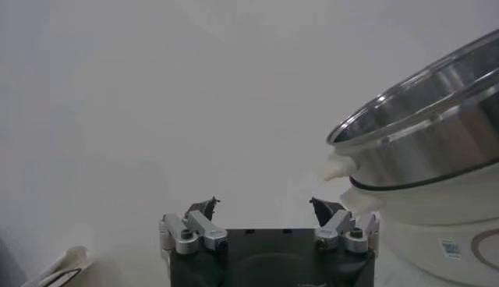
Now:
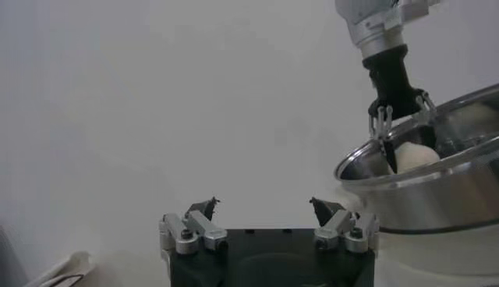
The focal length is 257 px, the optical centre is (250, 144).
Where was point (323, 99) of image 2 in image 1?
[312, 72]
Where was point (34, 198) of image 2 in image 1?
[25, 197]
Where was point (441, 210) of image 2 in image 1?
[435, 158]
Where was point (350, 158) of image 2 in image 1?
[343, 125]
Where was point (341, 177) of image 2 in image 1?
[334, 141]
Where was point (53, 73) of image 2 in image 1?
[31, 66]
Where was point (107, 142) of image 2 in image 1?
[95, 133]
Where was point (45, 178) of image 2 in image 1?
[34, 176]
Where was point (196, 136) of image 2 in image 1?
[185, 119]
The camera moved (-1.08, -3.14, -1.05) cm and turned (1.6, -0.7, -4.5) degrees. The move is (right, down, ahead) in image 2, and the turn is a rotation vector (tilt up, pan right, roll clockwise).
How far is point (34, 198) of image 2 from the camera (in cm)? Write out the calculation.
In image 1: (25, 197)
Lens distortion: small
With the camera's turn undone = (25, 197) rotated by (-1.6, 0.7, 4.5) degrees = (26, 186)
Shift in y = 186 - 198 = -12 px
Pixels from centre = 186 - 144 = 42 px
Depth = (focal length × move down - pixels from centre × move ahead) / shift = (257 × (-3.14) - 42 × (-1.05)) / (-12) = (-806.98 - (-44.1)) / (-12) = -762.88 / (-12) = 63.6 cm
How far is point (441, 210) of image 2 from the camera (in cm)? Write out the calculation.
In image 1: (435, 158)
Lens distortion: small
With the camera's turn undone = (435, 158) rotated by (-1.6, 0.7, 4.5) degrees = (438, 180)
Shift in y = 180 - 210 = -30 px
Pixels from centre = 180 - 144 = 36 px
Depth = (focal length × move down - pixels from centre × move ahead) / shift = (257 × (-3.14) - 36 × (-1.05)) / (-30) = (-806.98 - (-37.8)) / (-30) = -769.18 / (-30) = 25.6 cm
